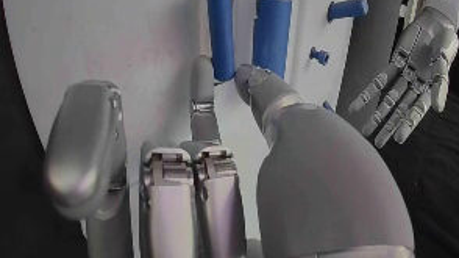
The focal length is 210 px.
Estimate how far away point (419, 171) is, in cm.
100.4
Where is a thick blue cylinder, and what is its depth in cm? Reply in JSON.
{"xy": [273, 11], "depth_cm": 13.8}
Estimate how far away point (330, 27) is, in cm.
24.4
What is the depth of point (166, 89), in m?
0.135
